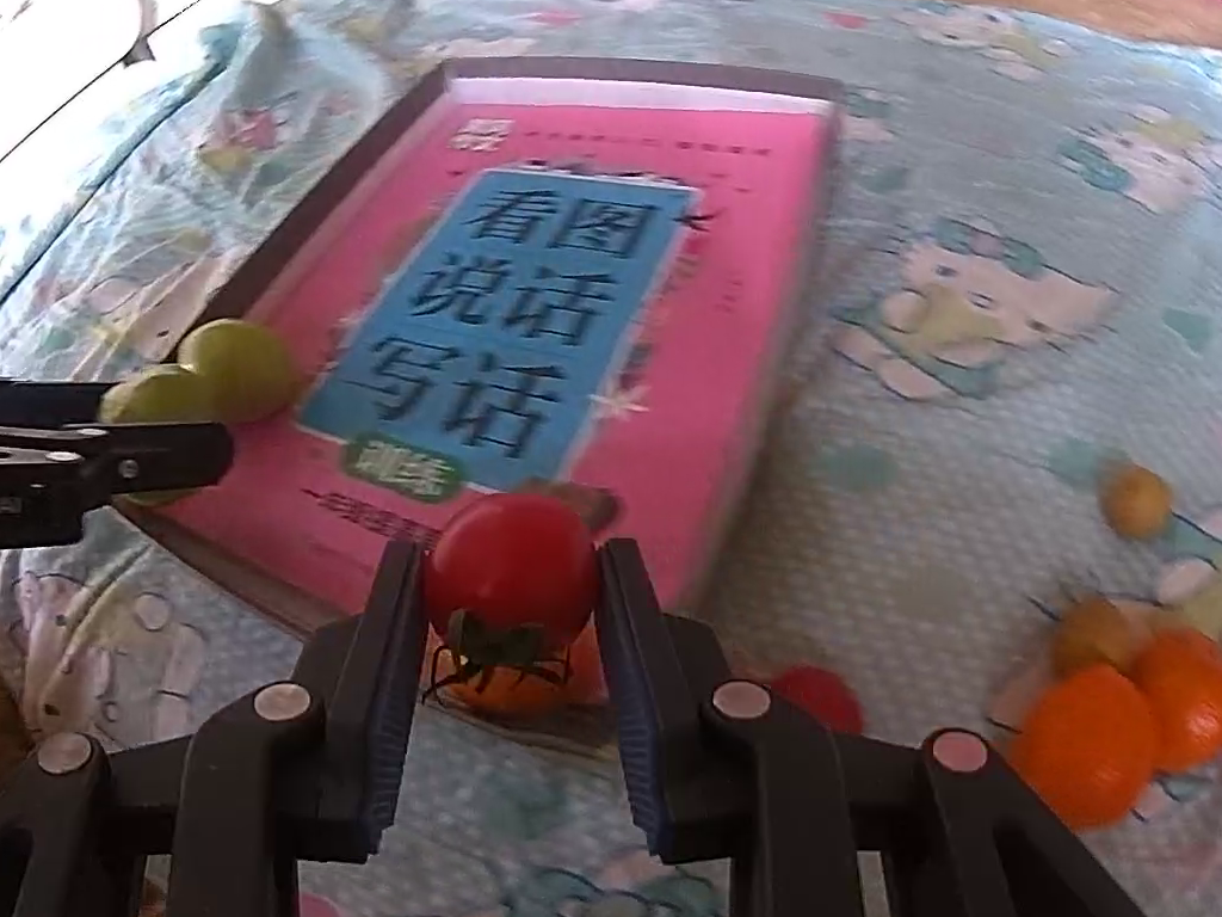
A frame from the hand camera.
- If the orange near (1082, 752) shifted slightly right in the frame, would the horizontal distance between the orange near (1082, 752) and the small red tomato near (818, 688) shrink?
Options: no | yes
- no
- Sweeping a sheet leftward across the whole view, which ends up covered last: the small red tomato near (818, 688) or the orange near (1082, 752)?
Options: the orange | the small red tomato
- the small red tomato
